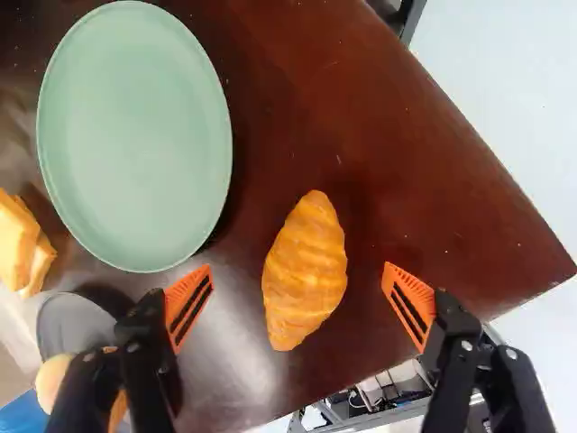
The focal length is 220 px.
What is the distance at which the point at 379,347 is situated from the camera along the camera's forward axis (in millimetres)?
195

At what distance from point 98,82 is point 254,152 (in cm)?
18.3

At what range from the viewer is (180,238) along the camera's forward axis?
21.8 centimetres

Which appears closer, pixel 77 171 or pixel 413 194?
pixel 413 194

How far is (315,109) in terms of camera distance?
0.173 metres

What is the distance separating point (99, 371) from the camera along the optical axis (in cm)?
9.6

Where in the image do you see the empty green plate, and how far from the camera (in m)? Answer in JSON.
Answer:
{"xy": [134, 135], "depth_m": 0.214}

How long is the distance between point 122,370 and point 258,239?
13.2cm

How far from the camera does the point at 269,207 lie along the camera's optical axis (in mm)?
198

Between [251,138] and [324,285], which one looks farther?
[251,138]

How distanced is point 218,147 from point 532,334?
1281mm

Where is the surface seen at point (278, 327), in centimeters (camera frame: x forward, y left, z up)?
(17.2, 1.5, -8.1)

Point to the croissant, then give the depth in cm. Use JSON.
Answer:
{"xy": [306, 267], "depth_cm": 15.4}

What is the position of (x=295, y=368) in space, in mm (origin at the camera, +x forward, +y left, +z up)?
(223, 2, -148)

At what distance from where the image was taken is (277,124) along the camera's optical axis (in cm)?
18.2

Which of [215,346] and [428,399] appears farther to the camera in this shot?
[428,399]

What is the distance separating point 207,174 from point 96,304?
228 millimetres

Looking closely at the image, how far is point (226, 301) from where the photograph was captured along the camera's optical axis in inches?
9.04

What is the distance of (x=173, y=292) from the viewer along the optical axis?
13.7 centimetres

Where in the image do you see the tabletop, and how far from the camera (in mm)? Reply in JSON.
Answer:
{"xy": [406, 161], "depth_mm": 163}
